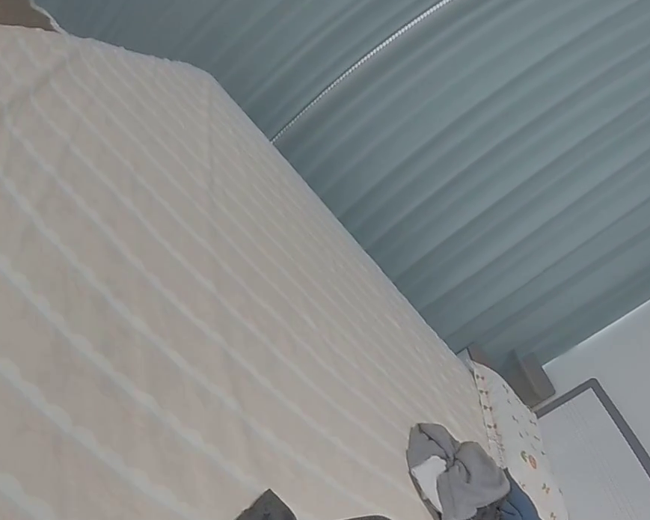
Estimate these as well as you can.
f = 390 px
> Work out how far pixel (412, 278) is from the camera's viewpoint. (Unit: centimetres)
175.5
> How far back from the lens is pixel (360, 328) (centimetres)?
91.6
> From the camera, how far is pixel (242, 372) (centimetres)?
50.2
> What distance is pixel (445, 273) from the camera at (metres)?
1.727
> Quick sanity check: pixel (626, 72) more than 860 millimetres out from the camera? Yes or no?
yes
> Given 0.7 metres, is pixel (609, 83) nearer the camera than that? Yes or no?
no
